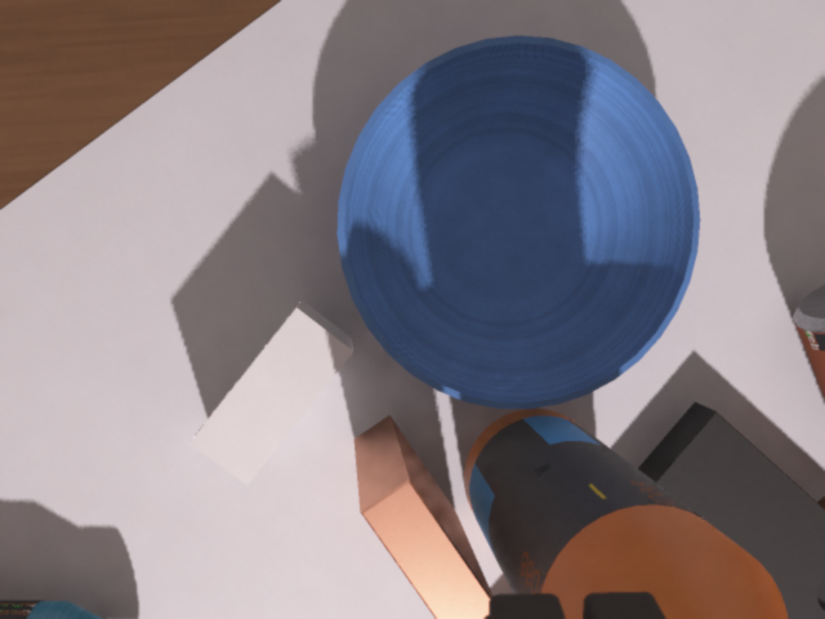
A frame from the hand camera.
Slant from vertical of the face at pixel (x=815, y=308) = 0 deg
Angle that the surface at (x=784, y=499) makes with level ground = 0 deg
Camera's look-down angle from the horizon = 82 deg
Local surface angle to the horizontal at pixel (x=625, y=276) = 41 deg
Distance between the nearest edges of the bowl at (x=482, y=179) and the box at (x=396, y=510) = 1.0 inches
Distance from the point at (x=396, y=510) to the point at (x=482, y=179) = 6.3 inches
